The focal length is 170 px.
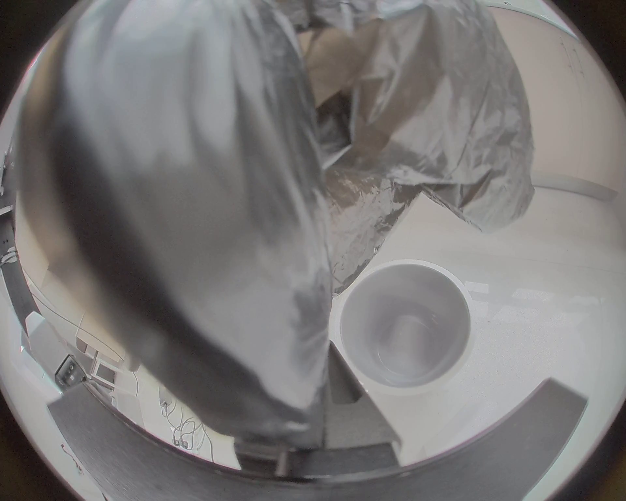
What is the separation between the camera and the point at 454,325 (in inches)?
9.45

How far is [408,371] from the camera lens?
31.5cm
